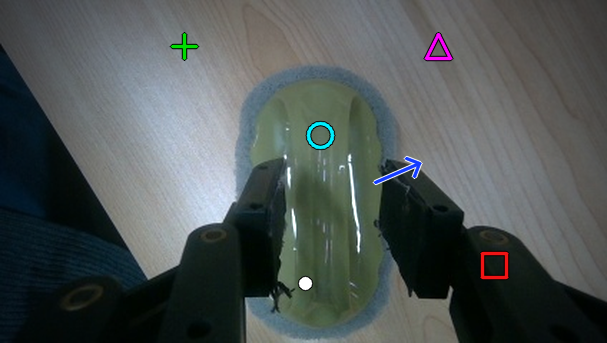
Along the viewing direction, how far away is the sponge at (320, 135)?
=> I'd say 12.8cm.
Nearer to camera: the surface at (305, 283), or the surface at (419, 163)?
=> The nearer one is the surface at (305, 283).
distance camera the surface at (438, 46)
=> Somewhere near 17.2cm.
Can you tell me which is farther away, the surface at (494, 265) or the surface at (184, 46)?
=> The surface at (184, 46) lies farther out.
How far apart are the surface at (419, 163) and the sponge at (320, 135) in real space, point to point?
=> roughly 7.6cm
